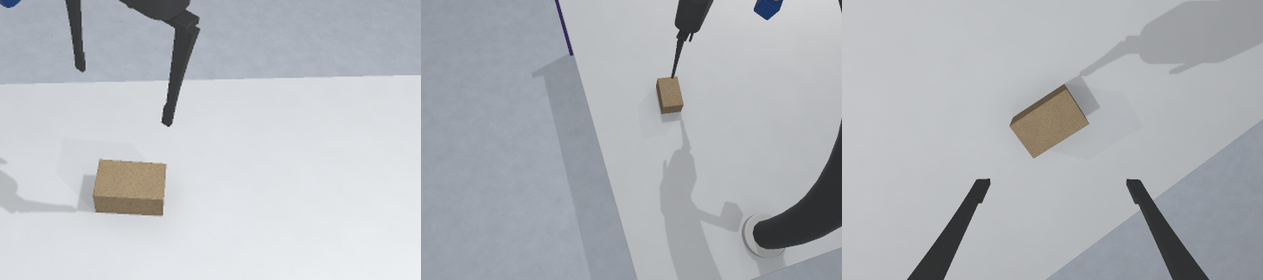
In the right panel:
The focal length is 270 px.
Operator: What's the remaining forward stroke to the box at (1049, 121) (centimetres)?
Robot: 13.6 cm
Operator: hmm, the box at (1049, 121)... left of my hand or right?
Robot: left
